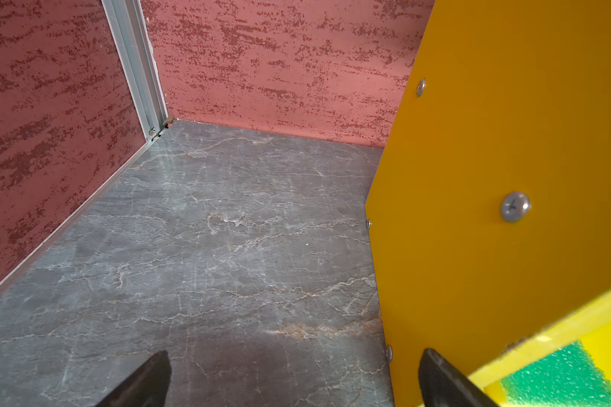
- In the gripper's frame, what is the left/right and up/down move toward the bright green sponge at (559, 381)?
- right: 16.6cm, down: 6.8cm
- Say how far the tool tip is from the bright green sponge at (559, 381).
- 18.3cm
